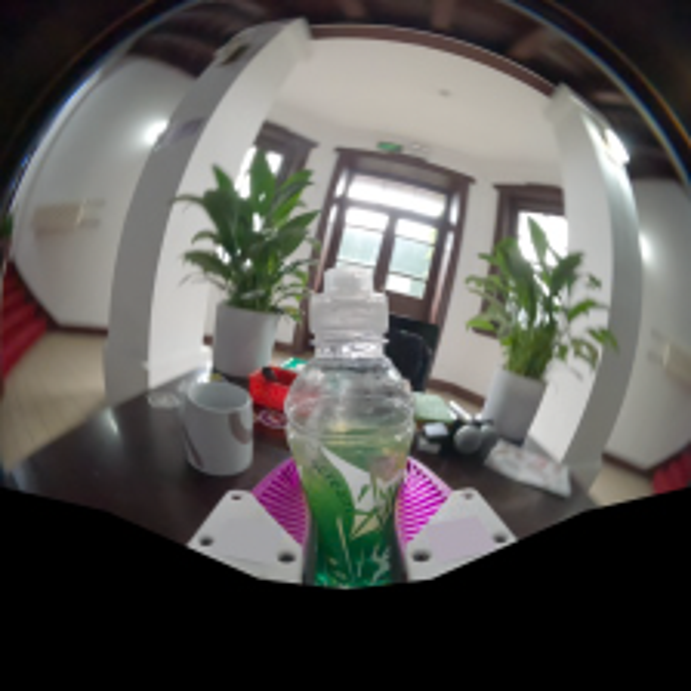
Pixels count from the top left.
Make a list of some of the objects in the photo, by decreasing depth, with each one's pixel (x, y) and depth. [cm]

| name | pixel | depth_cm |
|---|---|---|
| black chair | [408, 343] | 101.9 |
| potted green plant | [251, 239] | 47.9 |
| red object | [266, 393] | 46.6 |
| dark gray round object | [488, 433] | 44.2 |
| white paper packet | [507, 458] | 43.9 |
| dark gray round object | [467, 439] | 42.7 |
| white mug | [217, 417] | 25.6 |

